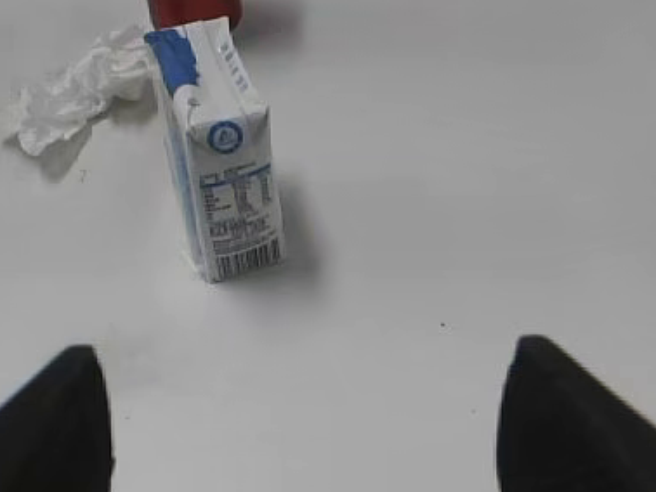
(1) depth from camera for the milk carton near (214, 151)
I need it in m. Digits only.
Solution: 0.330
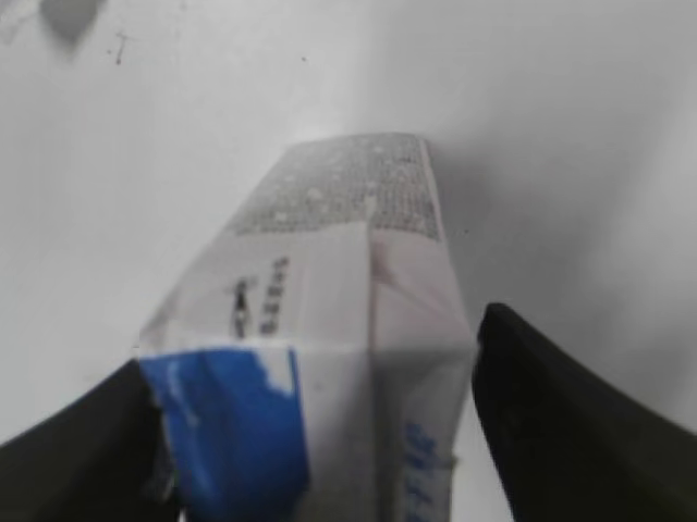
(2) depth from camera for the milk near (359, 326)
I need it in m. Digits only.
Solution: 0.057
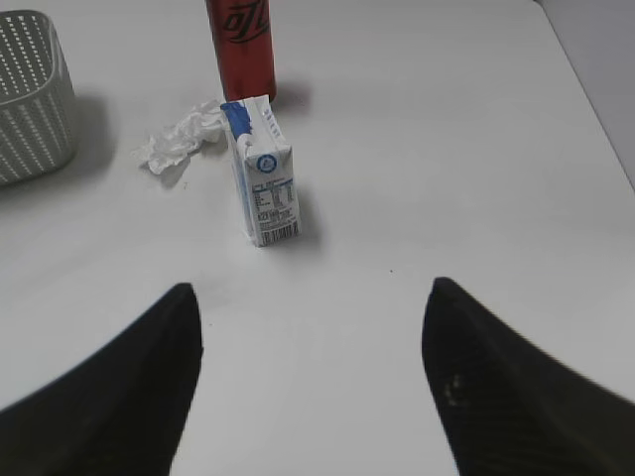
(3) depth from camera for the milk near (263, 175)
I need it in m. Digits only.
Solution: 0.334
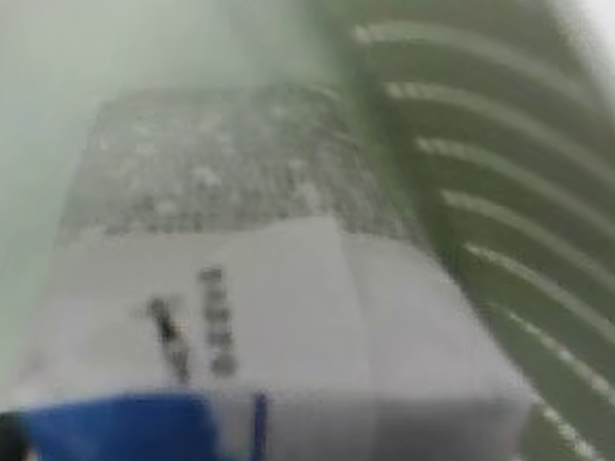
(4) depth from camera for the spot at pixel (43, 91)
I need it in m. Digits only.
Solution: 0.209
